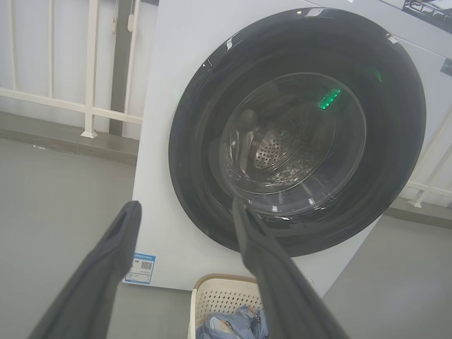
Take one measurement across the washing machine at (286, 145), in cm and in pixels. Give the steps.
Real size ≈ 51.7 cm
Edge pixels: (142, 126), (415, 163)
Size in pixels = √((415 - 142)² + (163 - 126)²) = 275 px
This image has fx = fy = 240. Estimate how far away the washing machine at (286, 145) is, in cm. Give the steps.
Depth = focal length · real size / size in pixels = 240 · 51.7 / 275 = 45.1 cm
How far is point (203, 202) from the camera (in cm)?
47.4
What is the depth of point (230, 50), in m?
0.35
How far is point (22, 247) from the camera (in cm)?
65.7
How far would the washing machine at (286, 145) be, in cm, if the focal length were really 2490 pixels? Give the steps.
Depth = focal length · real size / size in pixels = 2490 · 51.7 / 275 = 468.1 cm
